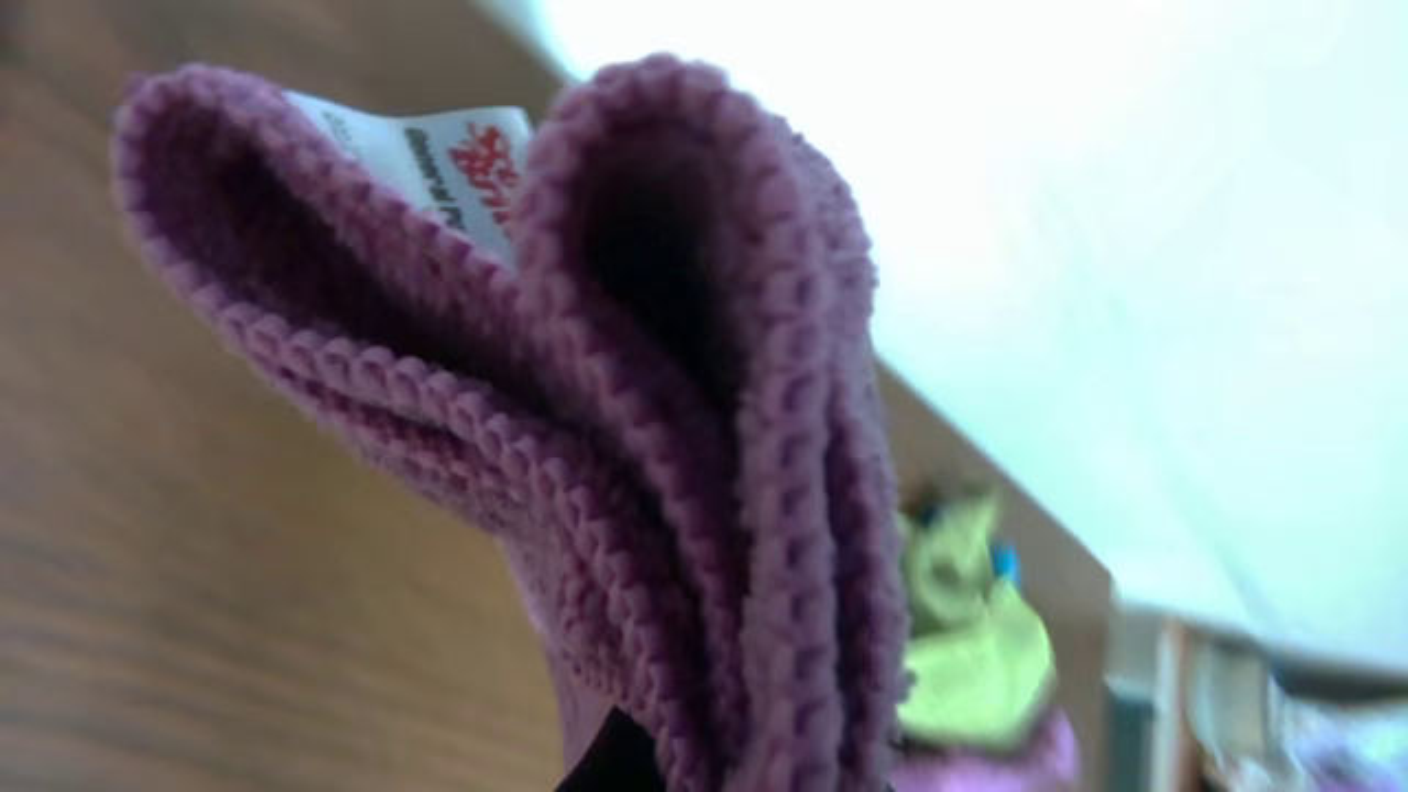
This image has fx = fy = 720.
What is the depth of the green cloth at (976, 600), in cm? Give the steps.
Real size ≈ 18.0 cm
Endpoints: (976, 496), (976, 744)
Size in the image = 744 − 496 = 248 px
Depth = focal length × real size / size in the image = 720 × 18.0 / 248 = 52.3 cm
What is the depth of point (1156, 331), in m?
0.514
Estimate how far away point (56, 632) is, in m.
0.211
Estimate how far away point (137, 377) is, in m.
0.228
